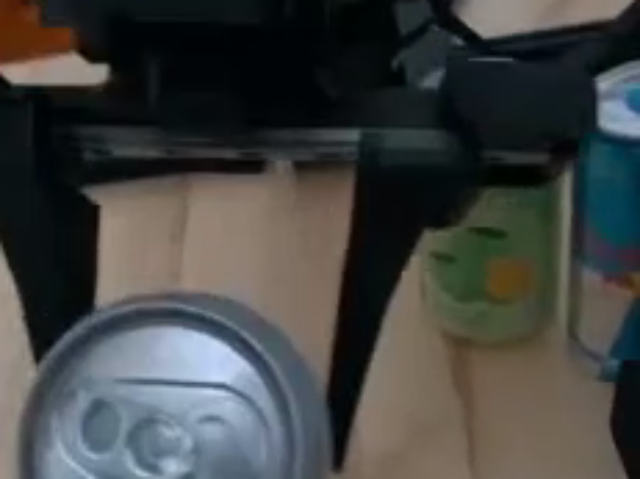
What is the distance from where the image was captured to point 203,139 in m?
0.23

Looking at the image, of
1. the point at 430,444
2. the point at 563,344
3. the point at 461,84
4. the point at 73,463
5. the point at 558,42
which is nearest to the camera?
the point at 73,463

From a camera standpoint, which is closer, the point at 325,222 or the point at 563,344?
the point at 563,344

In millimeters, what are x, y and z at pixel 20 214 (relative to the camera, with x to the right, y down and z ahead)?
(-75, -6, 218)

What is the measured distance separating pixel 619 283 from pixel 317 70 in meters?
0.19

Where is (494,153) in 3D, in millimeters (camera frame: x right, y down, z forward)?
(39, -20, 211)

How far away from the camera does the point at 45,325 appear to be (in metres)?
0.22

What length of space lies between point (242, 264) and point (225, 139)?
0.902 feet

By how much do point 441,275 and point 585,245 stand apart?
0.07 metres

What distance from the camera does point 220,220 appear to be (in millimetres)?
531

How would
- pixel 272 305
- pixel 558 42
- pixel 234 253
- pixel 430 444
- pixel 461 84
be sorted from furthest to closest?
pixel 558 42, pixel 234 253, pixel 272 305, pixel 430 444, pixel 461 84

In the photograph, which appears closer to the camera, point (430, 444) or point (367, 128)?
point (367, 128)

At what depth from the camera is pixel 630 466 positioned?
0.11 metres

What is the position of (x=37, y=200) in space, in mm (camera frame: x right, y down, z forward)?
(-70, -10, 217)

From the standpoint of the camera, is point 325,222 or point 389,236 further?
point 325,222

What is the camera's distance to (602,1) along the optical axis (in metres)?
0.65

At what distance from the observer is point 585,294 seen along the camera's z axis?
0.38 m

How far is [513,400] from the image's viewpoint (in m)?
0.41

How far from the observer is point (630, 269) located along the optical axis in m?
0.36

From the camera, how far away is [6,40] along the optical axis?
2.02 metres

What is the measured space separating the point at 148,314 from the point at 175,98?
0.07 metres

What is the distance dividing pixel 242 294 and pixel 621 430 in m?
0.38

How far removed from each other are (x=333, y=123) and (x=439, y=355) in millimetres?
227
